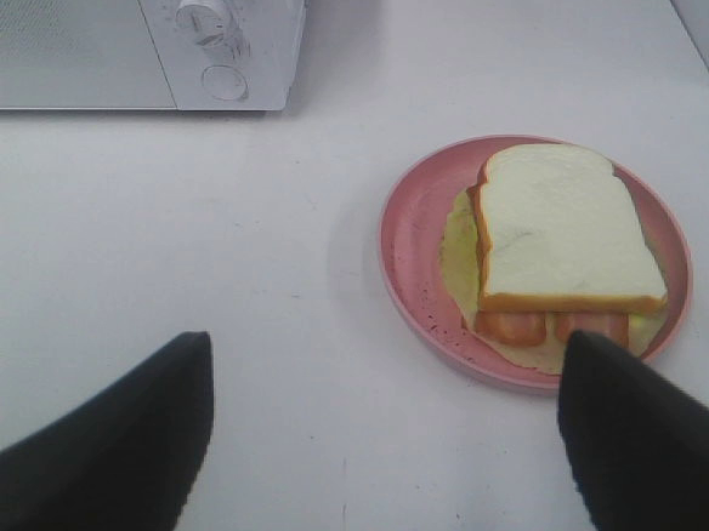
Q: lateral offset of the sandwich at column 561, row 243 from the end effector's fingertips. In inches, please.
4.5 in right
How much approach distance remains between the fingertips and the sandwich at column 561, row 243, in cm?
24.6 cm
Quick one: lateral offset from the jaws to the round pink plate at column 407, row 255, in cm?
2.0 cm right
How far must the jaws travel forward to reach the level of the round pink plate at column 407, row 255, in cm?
29.2 cm
